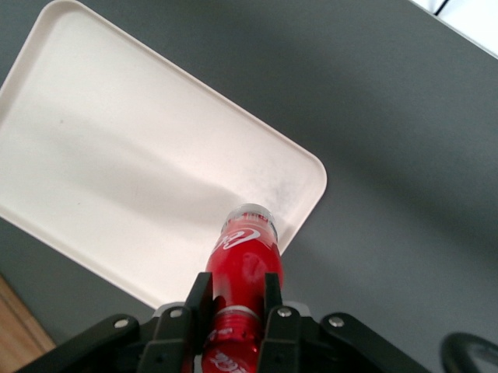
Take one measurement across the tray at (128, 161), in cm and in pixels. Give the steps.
Physical size ≈ 27.0 cm
Edge pixels: (77, 262), (196, 80)
Size in pixels = sqrt((196 - 77)^2 + (262 - 80)^2) = 217 px
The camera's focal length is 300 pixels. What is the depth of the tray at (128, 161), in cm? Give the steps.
Distance from the camera = focal length * physical size / size in pixels = 300 * 27.0 / 217 = 37.3 cm
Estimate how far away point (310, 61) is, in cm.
34.6
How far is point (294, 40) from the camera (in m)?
0.343
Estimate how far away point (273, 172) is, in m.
0.363
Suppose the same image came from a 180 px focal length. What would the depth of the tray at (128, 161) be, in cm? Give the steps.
Distance from the camera = focal length * physical size / size in pixels = 180 * 27.0 / 217 = 22.4 cm
